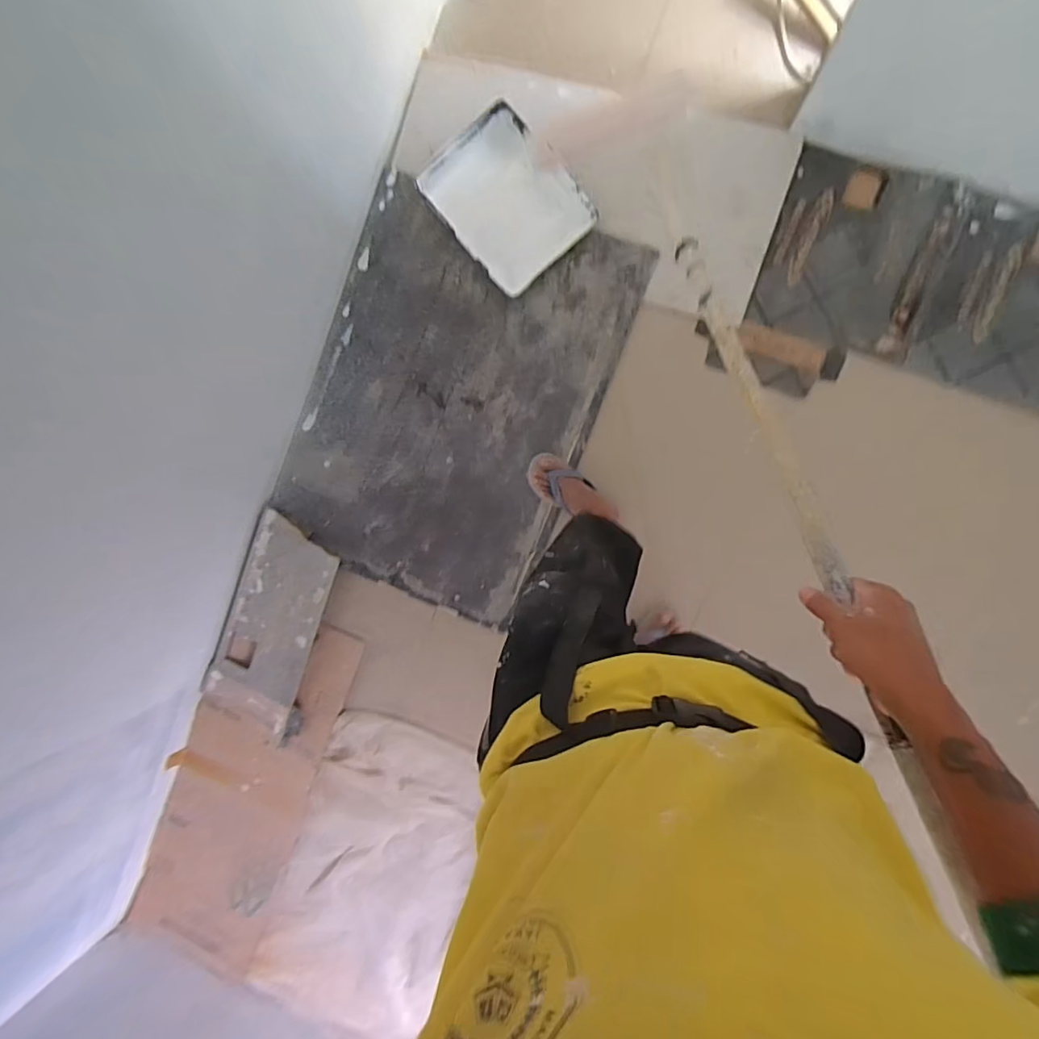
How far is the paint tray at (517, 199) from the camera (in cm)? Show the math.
Edges: (453, 139), (559, 259)
True size ≈ 38.0 cm
Size in the image = sqrt((559 - 453)^2 + (259 - 139)^2) = 160 px
Focal length ≈ 540 px
Depth = focal length * true size / size in the image = 540 * 38.0 / 160 = 128.2 cm
